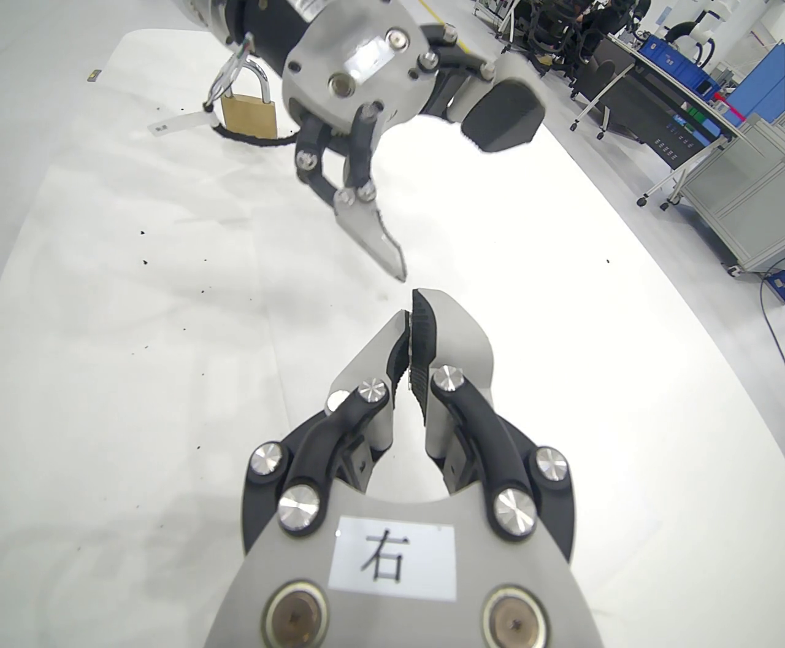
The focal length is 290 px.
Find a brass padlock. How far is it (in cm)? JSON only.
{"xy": [246, 115], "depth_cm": 25.5}
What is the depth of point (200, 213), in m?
0.219
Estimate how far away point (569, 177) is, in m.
0.395
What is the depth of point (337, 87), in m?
0.134
